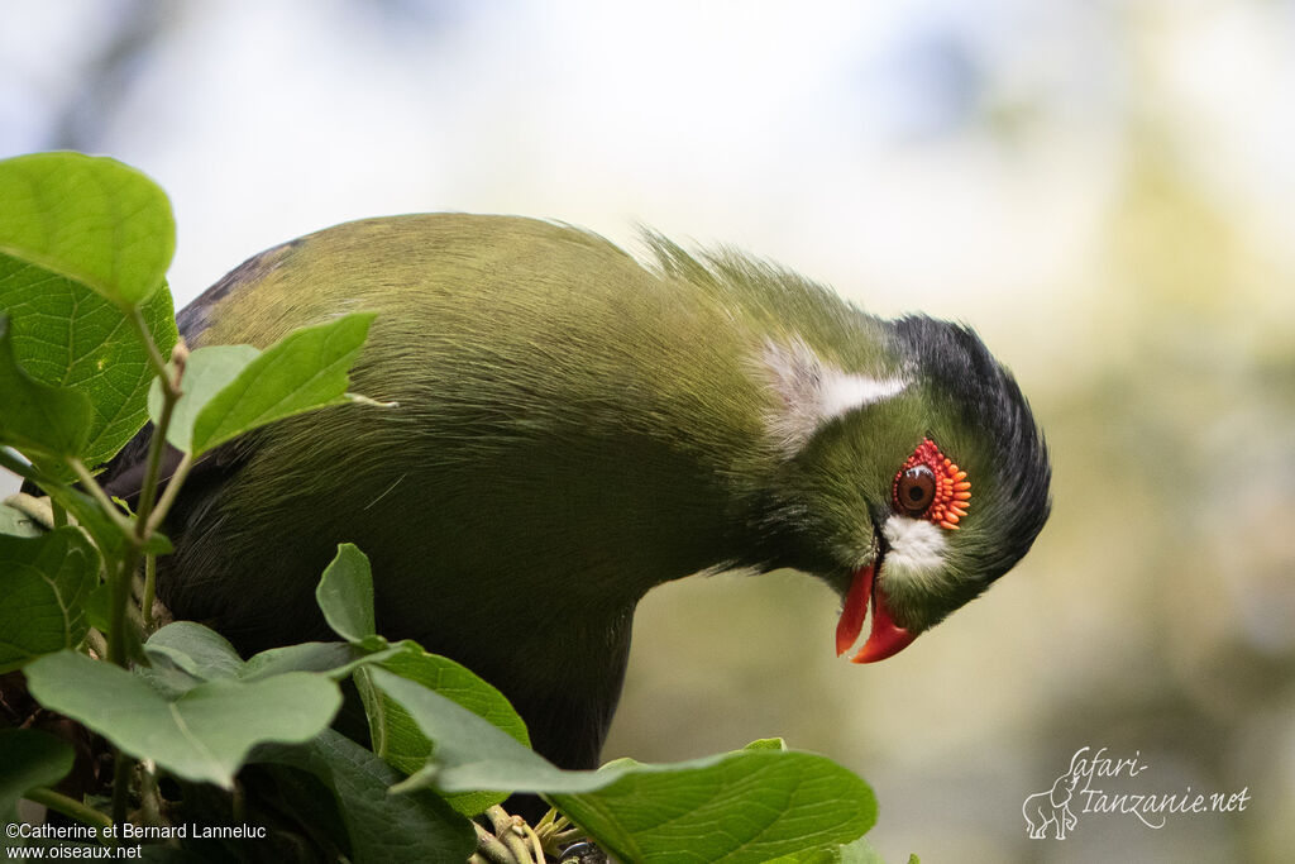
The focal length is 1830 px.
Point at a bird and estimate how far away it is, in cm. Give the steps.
Position in the image: (595, 453)
Edges: (122, 453), (1047, 453)
Size in pixels = 1047 − 122 = 925 px
Actual size ≈ 17.0 cm
Distance = focal length × actual size ÷ size in pixels = 1830 × 17.0 ÷ 925 = 33.6 cm
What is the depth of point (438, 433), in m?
0.321
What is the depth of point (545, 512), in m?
0.325
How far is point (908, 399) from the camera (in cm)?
35.0
